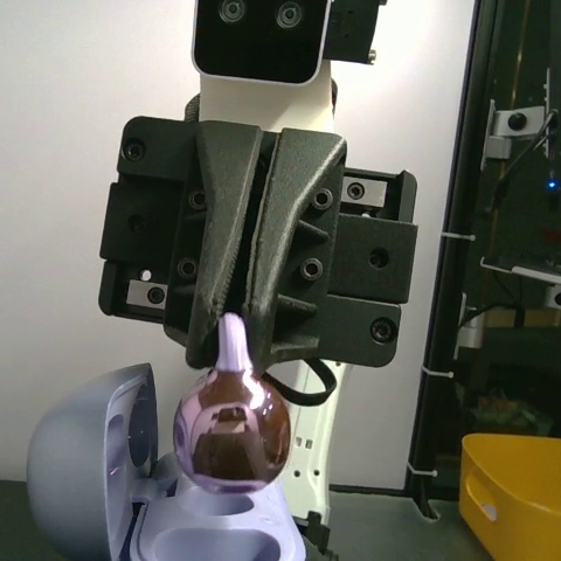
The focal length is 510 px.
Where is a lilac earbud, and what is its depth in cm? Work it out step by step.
Pixel: (233, 414)
Endpoints: (193, 389), (290, 436)
Apparent size = sqrt((290 - 193)^2 + (436 - 389)^2) = 108 px
True size ≈ 1.7 cm
Distance from the camera = focal length * true size / apparent size = 510 * 1.7 / 108 = 8.0 cm
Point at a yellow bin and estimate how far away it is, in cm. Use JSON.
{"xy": [549, 511], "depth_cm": 56.9}
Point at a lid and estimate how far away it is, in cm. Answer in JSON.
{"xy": [95, 441], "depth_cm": 7.3}
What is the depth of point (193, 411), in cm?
7.8
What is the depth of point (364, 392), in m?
0.780
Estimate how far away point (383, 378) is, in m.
0.776
